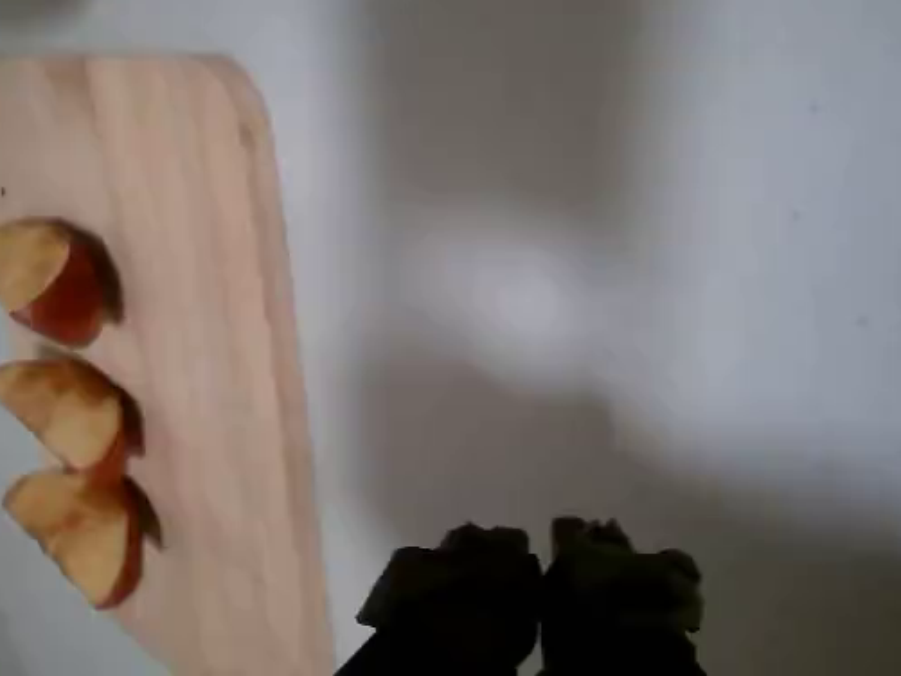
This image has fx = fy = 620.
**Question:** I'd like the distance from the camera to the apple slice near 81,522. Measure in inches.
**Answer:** 6.2 inches

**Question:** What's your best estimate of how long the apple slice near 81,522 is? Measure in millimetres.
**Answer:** 38 millimetres

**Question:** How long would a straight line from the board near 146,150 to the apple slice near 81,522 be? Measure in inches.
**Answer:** 3.8 inches

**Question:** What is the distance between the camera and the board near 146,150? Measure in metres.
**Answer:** 0.125 metres

